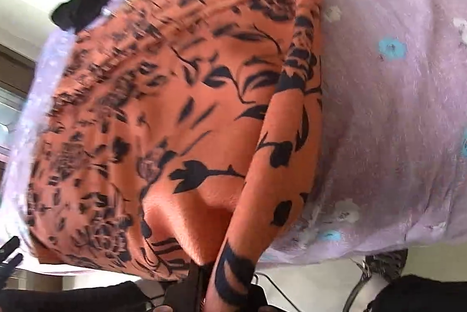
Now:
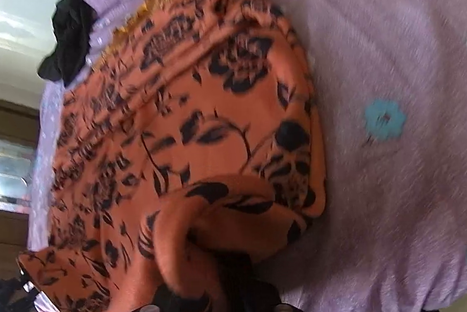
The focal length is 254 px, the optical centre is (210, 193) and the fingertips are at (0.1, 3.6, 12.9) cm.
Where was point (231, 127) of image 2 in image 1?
[268, 41]
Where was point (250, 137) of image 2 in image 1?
[282, 47]
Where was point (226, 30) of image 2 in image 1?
out of view
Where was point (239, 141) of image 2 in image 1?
[274, 50]
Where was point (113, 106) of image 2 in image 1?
[143, 34]
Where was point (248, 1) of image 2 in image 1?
out of view
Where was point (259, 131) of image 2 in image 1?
[289, 43]
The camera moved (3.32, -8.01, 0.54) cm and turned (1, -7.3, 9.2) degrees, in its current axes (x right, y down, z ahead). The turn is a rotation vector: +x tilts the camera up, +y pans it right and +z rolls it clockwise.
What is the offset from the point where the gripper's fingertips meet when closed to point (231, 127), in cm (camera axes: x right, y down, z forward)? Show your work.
Match in image 1: (268, 41)
Lens distortion: too large to triangulate
Estimated depth ≈ 15.4 cm
Right of the camera = (x - centre x) * depth / focal length = (231 - 210) * 15.4 / 254 = 1.3 cm
Down from the camera = (y - centre y) * depth / focal length = (127 - 193) * 15.4 / 254 = -4.0 cm
From the fingertips = (right, down, depth) - fingertips = (1.3, -4.0, 15.4) - (0.1, 3.6, 12.9) = (1.2, -7.6, 2.5) cm
Between the fingers? no
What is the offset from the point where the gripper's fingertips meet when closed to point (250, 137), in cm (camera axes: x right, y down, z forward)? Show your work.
Match in image 1: (282, 47)
Lens distortion: too large to triangulate
Estimated depth ≈ 14.3 cm
Right of the camera ≈ 2.3 cm
Down from the camera ≈ -3.3 cm
From the fingertips = (right, down, depth) - fingertips = (2.3, -3.3, 14.3) - (0.1, 3.6, 12.9) = (2.2, -6.9, 1.4) cm
Between the fingers? no
